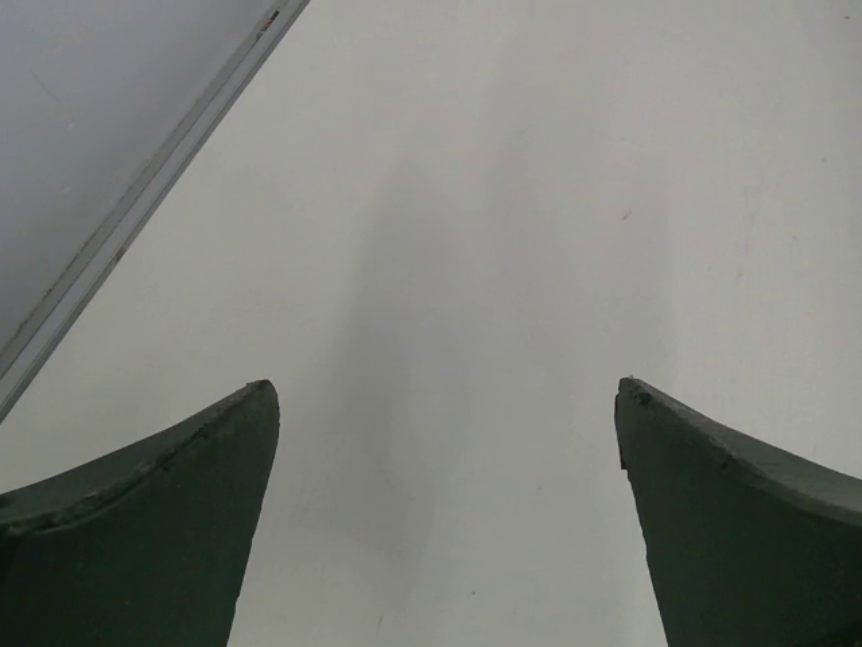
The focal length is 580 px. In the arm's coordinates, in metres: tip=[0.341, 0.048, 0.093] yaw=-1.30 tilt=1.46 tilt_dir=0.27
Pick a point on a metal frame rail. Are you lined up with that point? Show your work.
Metal frame rail: at (107, 250)
Going straight down, the gripper lands at: (452, 498)
Gap right in the image ≈ -0.193 m
Gap up in the image ≈ 0.147 m
Image right, in the arm's axes = (cos(yaw), sin(yaw)) = (cos(-1.30), sin(-1.30)) = (0.267, -0.964)
Image up, in the arm's axes = (-sin(yaw), cos(yaw)) = (0.964, 0.267)
Move = gap right × image right + gap up × image up = -0.193 × (0.267, -0.964) + 0.147 × (0.964, 0.267) = (0.090, 0.225) m
Target = tip + move = (0.341, 0.048) + (0.090, 0.225) = (0.431, 0.273) m
Length of the move = √(0.090² + 0.225²) = 0.242 m
Lined up (within 0.02 m)? 0.242 ≥ 0.02, so no
